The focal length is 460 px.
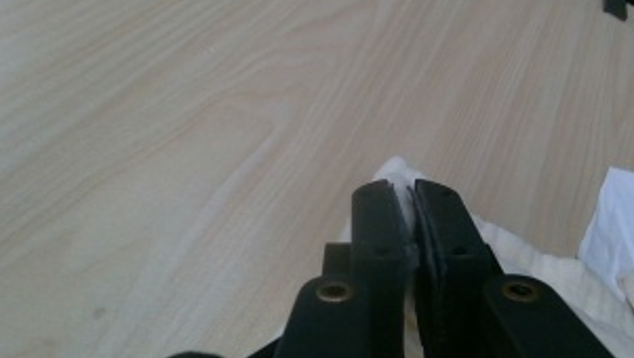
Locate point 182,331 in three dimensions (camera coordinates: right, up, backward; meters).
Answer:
(-0.044, -0.050, -0.153)

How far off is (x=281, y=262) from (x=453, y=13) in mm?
213

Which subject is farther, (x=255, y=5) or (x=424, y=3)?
(x=424, y=3)

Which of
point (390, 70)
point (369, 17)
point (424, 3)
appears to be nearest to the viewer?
point (390, 70)

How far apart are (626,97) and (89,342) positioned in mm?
334

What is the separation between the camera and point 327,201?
0.193m

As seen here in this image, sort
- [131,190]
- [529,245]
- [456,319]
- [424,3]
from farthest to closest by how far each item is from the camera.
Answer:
1. [424,3]
2. [529,245]
3. [131,190]
4. [456,319]

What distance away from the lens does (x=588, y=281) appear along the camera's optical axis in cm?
18.6

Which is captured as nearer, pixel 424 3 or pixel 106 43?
pixel 106 43

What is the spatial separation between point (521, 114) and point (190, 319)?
0.207 m

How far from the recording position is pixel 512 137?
24.3cm

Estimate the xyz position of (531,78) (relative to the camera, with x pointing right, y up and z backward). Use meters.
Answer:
(0.135, 0.063, -0.278)

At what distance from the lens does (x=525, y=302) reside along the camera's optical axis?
0.064 metres

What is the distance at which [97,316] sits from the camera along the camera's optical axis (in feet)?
0.493

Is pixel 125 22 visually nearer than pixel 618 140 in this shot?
Yes

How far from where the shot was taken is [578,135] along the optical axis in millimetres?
257

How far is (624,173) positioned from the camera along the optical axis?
0.248 m

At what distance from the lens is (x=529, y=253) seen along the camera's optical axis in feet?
0.624

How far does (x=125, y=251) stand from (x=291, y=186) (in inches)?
2.63

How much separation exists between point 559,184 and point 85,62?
0.234 metres

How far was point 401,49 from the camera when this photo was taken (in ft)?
0.857

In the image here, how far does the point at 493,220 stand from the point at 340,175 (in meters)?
0.076

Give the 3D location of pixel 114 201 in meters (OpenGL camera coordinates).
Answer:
(-0.073, -0.008, -0.173)
